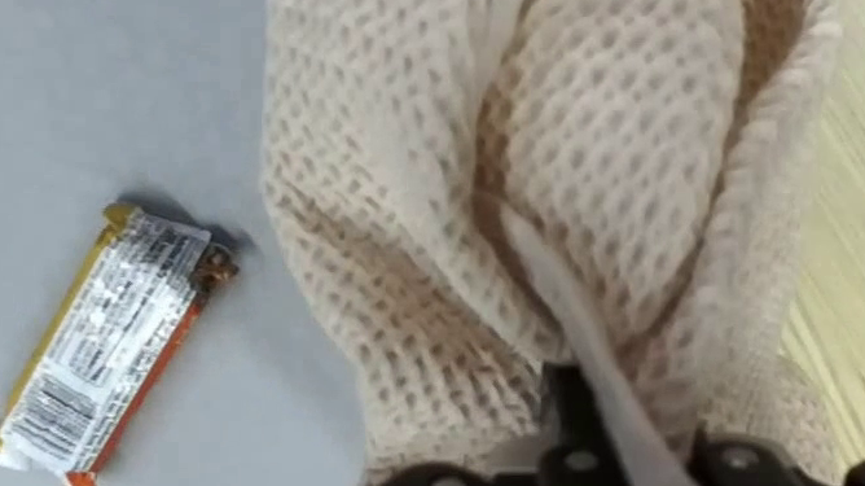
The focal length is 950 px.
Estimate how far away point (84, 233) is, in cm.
34.1
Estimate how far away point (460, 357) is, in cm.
15.6
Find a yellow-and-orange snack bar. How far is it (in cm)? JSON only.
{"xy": [105, 349], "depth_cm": 33.2}
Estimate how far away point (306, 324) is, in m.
0.351
